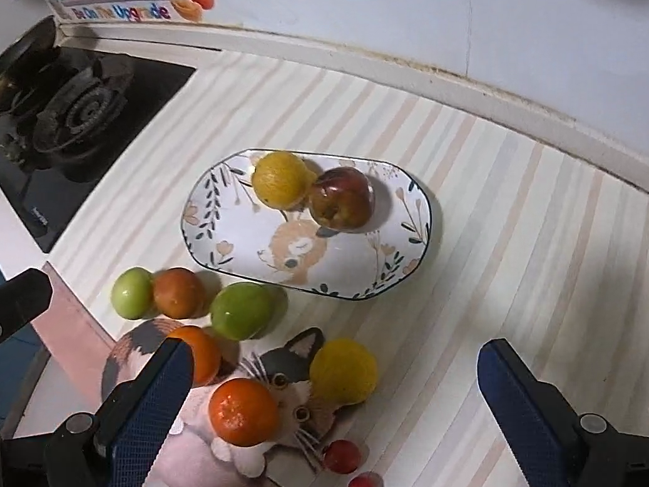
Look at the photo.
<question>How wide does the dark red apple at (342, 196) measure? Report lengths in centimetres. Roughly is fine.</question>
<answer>6 centimetres</answer>
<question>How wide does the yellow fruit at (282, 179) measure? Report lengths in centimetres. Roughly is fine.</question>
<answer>6 centimetres</answer>
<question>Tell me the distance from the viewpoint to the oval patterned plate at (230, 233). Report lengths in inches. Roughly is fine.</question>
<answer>17 inches</answer>
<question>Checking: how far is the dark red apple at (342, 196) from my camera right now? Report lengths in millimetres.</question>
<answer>363 millimetres</answer>
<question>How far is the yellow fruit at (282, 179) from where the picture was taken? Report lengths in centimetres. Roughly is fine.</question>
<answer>39 centimetres</answer>
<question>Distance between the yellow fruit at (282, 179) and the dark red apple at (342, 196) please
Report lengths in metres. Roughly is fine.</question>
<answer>0.07 metres</answer>
